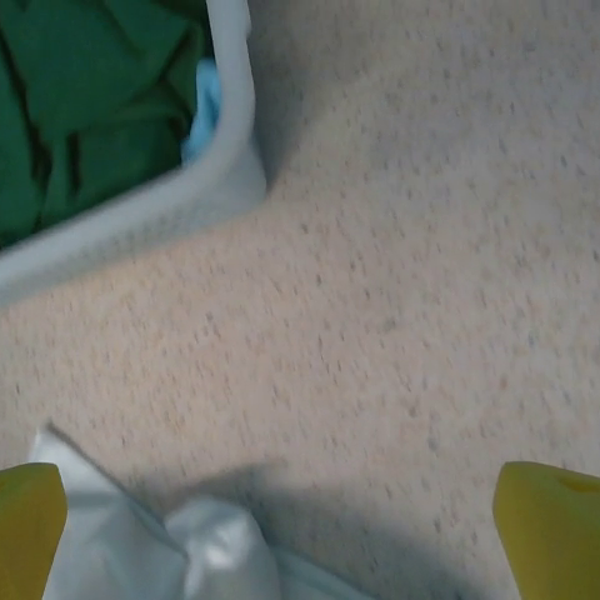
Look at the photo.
If I pad the canvas so the white cloth at (209, 553) ends up centred, which side needs no padding, right or left?
Answer: right
Someone facing the camera is told to glance toward the white cloth at (209, 553). With 12 o'clock straight ahead, should they glance nearer 9 o'clock or 3 o'clock?
Answer: 3 o'clock
